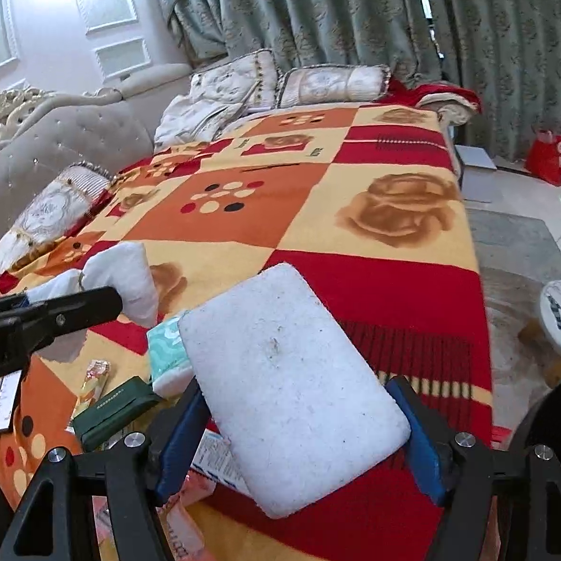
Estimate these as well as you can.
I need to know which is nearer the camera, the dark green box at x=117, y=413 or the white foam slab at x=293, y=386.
The white foam slab
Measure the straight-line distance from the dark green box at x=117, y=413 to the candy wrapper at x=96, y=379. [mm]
77mm
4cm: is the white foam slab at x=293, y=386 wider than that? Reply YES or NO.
YES
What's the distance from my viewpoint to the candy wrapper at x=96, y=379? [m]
0.245m
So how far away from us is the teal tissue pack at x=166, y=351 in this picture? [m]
0.230m
